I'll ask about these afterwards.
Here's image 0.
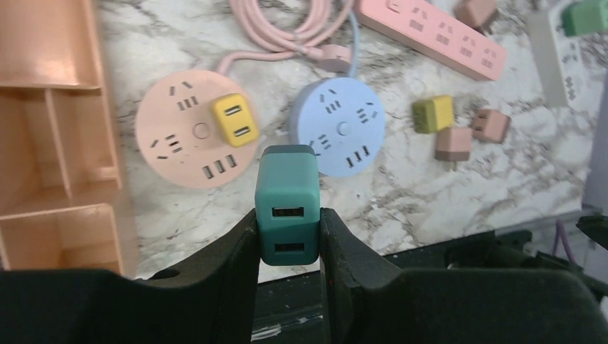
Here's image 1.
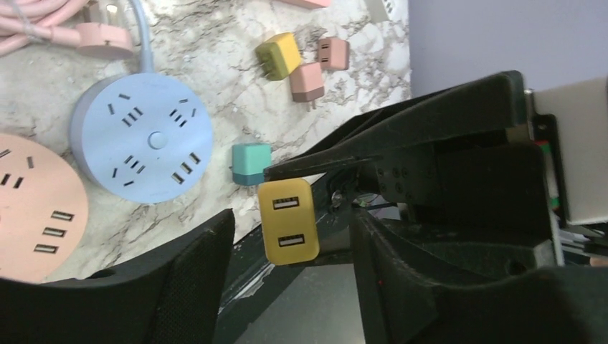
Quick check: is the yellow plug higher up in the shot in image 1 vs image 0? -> No.
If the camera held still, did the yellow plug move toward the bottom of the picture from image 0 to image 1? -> Yes.
